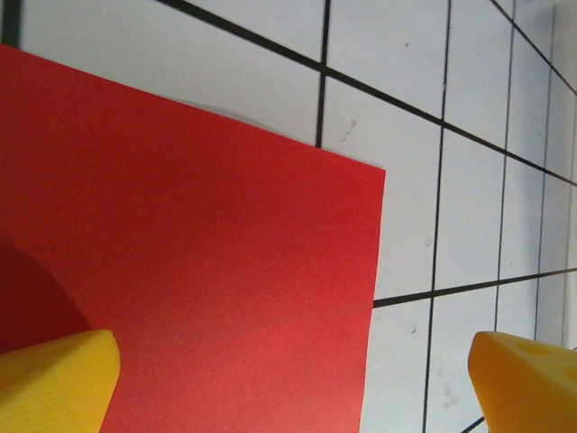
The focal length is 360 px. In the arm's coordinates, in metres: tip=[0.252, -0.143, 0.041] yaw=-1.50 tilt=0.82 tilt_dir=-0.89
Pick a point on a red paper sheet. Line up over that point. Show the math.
Red paper sheet: pixel (178, 227)
Going straight down, the gripper lands at: (226, 319)
Gap right in the picture ≈ -0.017 m
Gap up in the picture ≈ 0.031 m
Picture right, in the arm's axes = (cos(yaw), sin(yaw)) = (cos(-1.50), sin(-1.50)) = (0.071, -0.997)
Picture up, in the arm's axes = (-sin(yaw), cos(yaw)) = (0.997, 0.071)
Move = gap right × picture right + gap up × picture up = -0.017 × (0.071, -0.997) + 0.031 × (0.997, 0.071) = (0.030, 0.019) m
Goal = tip + move = (0.252, -0.143) + (0.030, 0.019) = (0.282, -0.124) m
Distance to move = √(0.030² + 0.019²) = 0.036 m
Lined up before the move (within 0.02 m)? 0.036 ≥ 0.02, so no
